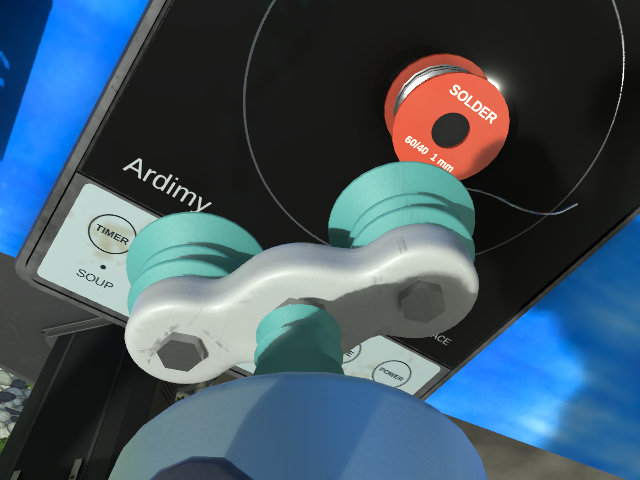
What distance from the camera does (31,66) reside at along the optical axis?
29.4cm

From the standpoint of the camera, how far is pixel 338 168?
312 millimetres

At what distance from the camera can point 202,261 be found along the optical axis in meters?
0.118

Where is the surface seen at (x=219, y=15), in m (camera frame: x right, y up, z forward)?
(-0.046, 0.103, 0.267)

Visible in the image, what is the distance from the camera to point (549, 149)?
0.310 metres

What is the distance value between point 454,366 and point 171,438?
1.176 ft

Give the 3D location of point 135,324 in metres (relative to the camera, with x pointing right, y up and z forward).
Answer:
(-0.035, -0.016, 0.112)

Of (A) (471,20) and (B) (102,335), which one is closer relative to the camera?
(A) (471,20)

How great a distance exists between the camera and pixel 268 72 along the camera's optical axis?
0.282 m

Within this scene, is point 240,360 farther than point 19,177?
No

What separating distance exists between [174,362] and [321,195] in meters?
0.214

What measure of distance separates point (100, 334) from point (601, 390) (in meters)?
0.810

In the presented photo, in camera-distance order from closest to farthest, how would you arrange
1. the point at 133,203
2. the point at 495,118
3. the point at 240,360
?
the point at 240,360, the point at 495,118, the point at 133,203

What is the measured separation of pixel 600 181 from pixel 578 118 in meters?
0.043

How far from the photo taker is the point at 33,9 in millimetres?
279

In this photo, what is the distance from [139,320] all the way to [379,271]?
0.153ft

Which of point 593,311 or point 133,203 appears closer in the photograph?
point 133,203

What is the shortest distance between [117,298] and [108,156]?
0.095 metres

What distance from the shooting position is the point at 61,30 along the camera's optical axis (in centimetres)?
28.5

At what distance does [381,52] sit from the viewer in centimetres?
27.8

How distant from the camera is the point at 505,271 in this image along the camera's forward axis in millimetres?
354

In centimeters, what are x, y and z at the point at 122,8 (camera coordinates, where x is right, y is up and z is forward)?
(-9.5, 11.1, 28.1)

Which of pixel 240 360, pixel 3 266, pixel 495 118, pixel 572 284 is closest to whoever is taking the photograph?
pixel 240 360
